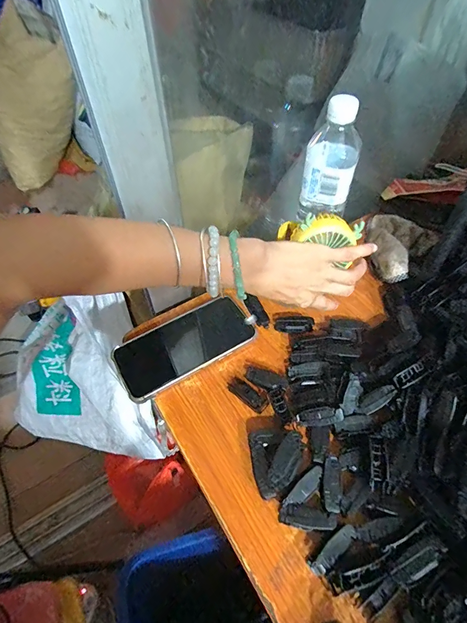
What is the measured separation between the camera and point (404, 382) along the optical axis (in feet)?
1.21

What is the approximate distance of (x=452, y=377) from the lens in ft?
1.19

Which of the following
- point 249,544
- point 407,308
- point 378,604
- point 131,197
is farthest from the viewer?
point 407,308

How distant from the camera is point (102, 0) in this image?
0.24m

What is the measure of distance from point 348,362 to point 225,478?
0.18 meters

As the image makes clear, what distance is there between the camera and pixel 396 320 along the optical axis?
16.81 inches

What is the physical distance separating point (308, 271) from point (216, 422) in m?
0.19

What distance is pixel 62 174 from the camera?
169.4 cm

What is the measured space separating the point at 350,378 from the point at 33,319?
1.11m

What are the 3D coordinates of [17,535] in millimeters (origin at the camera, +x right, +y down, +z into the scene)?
(-495, 514, 803)

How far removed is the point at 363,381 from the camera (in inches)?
14.56

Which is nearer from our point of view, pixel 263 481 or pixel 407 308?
pixel 263 481

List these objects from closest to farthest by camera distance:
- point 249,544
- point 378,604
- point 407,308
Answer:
1. point 378,604
2. point 249,544
3. point 407,308

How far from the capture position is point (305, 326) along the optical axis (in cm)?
44.3

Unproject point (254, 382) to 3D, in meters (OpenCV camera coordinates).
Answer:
(0.024, 0.081, 0.399)

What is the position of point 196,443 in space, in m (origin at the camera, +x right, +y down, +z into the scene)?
(-0.038, 0.138, 0.365)

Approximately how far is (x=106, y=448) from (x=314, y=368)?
505 mm

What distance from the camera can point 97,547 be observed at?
0.80 m

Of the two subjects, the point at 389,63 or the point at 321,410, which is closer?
the point at 321,410

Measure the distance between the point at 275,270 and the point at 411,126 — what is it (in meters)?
0.71

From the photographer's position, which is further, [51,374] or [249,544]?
[51,374]

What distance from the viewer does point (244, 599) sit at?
66.7 cm

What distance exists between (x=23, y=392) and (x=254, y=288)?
0.69 m
